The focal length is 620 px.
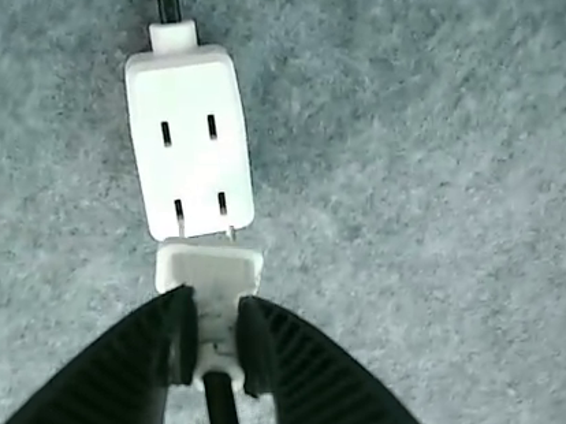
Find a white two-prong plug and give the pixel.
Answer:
[207,270]

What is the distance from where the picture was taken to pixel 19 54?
0.170 metres

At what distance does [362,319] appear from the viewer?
259mm

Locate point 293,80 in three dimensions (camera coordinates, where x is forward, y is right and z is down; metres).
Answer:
(0.199, 0.003, -0.043)

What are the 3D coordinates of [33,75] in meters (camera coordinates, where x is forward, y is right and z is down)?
(0.173, -0.070, -0.038)

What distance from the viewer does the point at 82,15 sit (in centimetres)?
17.4

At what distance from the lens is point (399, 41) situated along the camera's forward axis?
20.2 cm

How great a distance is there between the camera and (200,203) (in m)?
0.167

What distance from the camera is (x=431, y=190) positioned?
23.5 centimetres

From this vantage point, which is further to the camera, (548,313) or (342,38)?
(548,313)

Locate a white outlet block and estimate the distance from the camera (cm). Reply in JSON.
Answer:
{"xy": [192, 142], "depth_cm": 16.1}

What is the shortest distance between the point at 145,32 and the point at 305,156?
6.6cm

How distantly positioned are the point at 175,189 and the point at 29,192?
0.052 meters

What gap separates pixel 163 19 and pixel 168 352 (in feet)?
0.324

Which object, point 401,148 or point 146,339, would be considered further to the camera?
point 401,148

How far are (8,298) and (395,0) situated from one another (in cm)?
15.6

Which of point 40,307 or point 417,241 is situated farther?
point 417,241

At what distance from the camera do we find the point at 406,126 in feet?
0.705

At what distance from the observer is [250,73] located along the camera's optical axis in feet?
0.642
